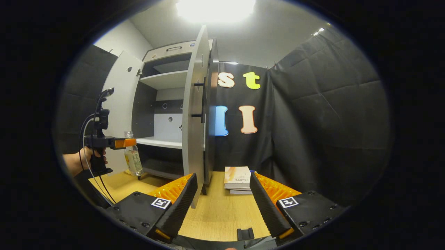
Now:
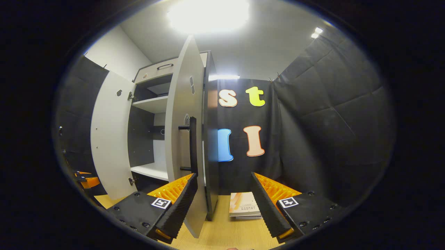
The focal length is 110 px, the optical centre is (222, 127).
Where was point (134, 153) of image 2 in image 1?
[136, 125]
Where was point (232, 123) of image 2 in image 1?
[229, 102]
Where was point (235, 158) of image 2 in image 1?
[230, 133]
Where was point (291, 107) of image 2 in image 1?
[284, 91]
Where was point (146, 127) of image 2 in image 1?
[149, 101]
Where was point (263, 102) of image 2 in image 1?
[258, 85]
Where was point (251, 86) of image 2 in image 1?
[249, 71]
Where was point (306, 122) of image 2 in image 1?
[296, 105]
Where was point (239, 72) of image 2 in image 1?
[238, 57]
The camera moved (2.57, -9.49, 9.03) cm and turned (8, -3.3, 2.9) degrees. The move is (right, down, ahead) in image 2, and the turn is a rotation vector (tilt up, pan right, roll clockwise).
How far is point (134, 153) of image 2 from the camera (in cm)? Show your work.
Match in image 1: (136, 125)
Lens distortion: too large to triangulate
Depth by eye ≈ 54.2 cm
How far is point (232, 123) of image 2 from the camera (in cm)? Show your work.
Match in image 1: (229, 102)
Lens distortion: small
Without the rotation = (229, 102) rotated by (-8, 3.3, -2.9) degrees = (234, 117)
Shift in y = 117 - 123 = -6 px, too small to triangulate
Depth by eye ≈ 98.8 cm
